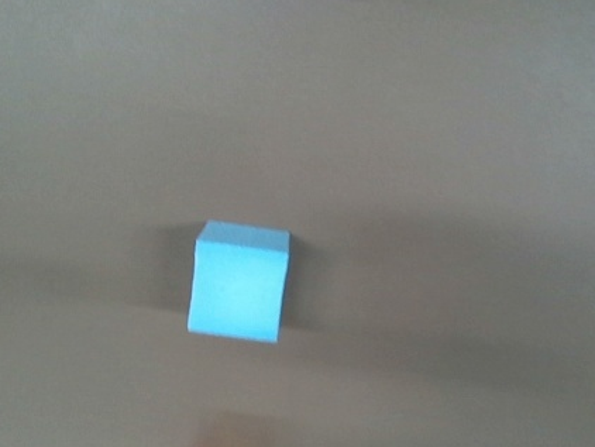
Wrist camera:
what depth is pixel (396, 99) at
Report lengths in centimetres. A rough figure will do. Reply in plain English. Judging by eye, pixel (396, 99) is 38 centimetres from the camera.
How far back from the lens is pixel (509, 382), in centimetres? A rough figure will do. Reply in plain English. Pixel (509, 382) lies at roughly 43 centimetres from the camera.
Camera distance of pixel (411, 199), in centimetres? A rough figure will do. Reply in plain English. In this image, the depth of pixel (411, 199) is roughly 40 centimetres.
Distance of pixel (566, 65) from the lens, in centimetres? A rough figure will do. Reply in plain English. From the viewpoint of this photo, pixel (566, 65) is 38 centimetres away.
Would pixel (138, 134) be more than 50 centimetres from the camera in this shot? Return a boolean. False
